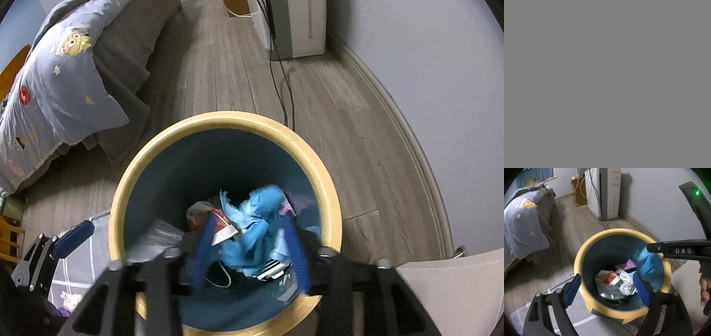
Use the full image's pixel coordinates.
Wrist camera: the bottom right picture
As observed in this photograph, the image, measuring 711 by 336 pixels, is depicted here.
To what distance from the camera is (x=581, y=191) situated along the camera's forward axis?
34.24 inches

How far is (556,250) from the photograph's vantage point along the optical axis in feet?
1.759

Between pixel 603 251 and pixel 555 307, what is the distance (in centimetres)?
23.9

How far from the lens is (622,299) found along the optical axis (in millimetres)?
290

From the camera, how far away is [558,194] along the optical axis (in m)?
1.702

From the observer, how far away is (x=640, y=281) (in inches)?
3.46

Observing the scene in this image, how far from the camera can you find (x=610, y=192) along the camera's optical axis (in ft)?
1.802

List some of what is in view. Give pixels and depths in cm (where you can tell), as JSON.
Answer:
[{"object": "blue cartoon quilt", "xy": [523, 219]}, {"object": "purple packet", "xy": [627, 265], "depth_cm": 35.6}, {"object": "white air purifier", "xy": [607, 193], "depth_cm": 55.4}, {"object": "wooden cabinet", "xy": [579, 191], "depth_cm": 86.2}]

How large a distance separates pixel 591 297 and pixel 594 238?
159 millimetres

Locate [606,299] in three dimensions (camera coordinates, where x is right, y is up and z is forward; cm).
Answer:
(-0.4, -18.2, 27.7)

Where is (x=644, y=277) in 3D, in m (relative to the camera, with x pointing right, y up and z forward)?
(0.151, -0.100, 0.294)

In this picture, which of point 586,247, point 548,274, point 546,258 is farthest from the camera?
point 546,258

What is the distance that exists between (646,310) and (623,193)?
2.884ft

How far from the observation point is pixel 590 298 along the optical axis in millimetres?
133

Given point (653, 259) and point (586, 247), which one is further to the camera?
point (653, 259)

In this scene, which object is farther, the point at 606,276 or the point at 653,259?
the point at 606,276

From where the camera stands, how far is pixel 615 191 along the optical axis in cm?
56.3

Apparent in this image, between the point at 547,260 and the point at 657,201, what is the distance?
35.30 inches
